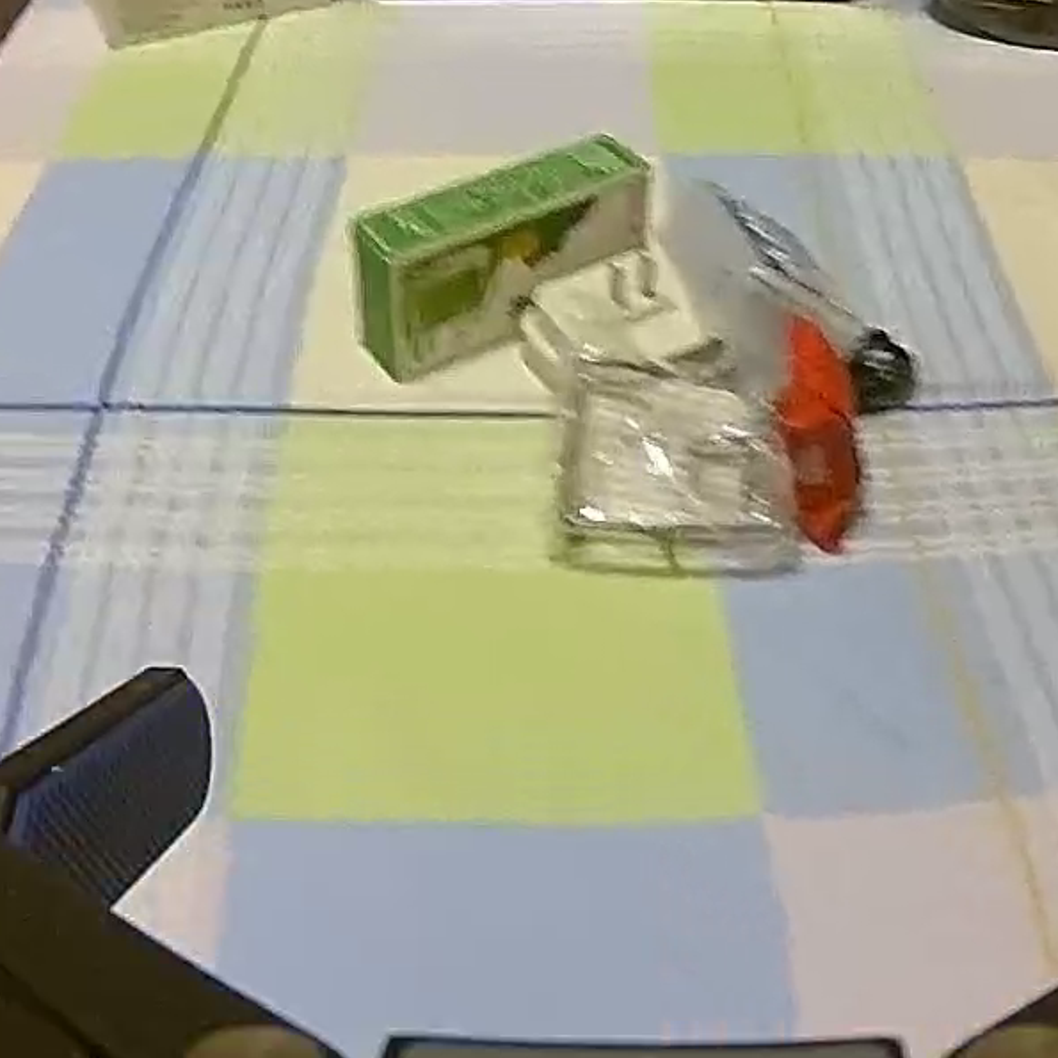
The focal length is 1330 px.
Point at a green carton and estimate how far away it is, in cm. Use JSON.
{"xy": [495, 271], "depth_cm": 48.1}
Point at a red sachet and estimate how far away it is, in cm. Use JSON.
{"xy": [818, 440], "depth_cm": 41.4}
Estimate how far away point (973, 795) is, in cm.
35.8
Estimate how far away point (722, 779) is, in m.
0.360
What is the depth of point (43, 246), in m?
0.533
